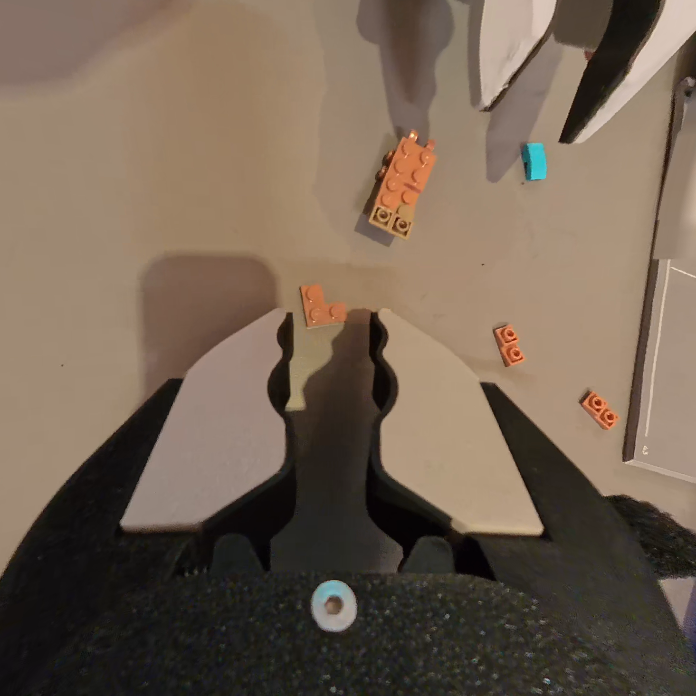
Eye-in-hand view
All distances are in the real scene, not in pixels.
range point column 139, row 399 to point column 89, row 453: 0.9 inches
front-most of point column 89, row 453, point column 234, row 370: point column 234, row 370
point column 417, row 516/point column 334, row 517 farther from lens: point column 334, row 517
